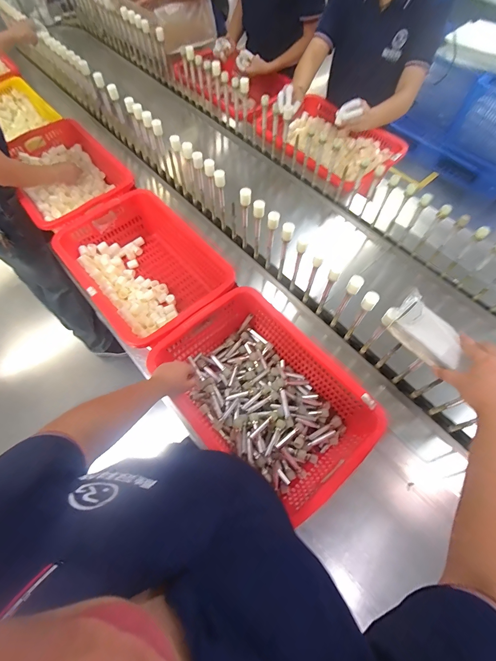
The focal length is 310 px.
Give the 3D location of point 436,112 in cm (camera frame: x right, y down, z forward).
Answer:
(118.2, -136.9, 193.0)

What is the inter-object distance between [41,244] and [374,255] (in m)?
1.135

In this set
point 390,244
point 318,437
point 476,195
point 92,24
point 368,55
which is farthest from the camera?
point 476,195

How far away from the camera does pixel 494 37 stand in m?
1.778

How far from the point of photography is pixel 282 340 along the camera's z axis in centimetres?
85.3

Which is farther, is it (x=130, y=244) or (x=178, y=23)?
(x=178, y=23)

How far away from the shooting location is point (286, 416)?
798 mm

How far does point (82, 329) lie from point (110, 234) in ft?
1.976

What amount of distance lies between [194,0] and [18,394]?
236.4 centimetres

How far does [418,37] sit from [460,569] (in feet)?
4.402

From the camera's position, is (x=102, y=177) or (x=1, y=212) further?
(x=102, y=177)

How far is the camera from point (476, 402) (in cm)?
45.0

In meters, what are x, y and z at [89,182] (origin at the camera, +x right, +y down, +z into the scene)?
(-0.599, -0.559, 1.163)

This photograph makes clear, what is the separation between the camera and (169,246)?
1.101 m

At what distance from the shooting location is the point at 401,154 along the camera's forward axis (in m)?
1.085

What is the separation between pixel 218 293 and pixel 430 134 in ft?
6.748

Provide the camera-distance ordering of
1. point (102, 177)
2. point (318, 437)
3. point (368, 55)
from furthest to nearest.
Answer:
point (102, 177), point (368, 55), point (318, 437)

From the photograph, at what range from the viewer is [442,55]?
5.879ft

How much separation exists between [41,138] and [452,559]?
1.637 meters

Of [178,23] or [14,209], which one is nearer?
[14,209]

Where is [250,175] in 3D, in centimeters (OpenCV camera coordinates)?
(0.8, -59.3, 117.3)

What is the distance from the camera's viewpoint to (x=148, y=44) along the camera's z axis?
1207 mm

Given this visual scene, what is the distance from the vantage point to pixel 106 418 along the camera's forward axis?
53.3cm
